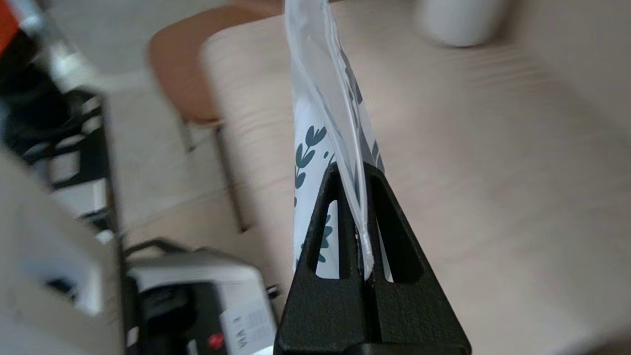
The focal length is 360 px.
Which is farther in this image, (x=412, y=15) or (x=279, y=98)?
(x=412, y=15)

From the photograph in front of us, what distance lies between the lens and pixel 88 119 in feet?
1.985

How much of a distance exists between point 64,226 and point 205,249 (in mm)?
517

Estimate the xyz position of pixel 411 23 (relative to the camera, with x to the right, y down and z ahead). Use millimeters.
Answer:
(126, -199, 462)

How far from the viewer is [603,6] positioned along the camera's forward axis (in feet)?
1.089

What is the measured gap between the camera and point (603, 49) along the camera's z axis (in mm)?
343

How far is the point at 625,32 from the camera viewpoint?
32.2cm

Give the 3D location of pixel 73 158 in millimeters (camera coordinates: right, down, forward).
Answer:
(-373, -29, 559)

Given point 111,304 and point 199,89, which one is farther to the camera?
point 199,89

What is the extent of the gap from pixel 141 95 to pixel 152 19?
60.4 cm

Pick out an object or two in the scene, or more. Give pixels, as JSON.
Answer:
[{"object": "bag", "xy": [320, 88]}]

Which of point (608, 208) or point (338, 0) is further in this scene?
point (338, 0)

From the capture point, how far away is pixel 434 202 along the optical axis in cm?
31.5

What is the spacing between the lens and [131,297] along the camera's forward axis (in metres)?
0.484

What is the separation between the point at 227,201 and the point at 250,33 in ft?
2.827

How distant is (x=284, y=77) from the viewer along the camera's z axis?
1.351ft

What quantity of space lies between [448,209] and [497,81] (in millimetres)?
184

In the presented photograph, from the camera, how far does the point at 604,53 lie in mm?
343
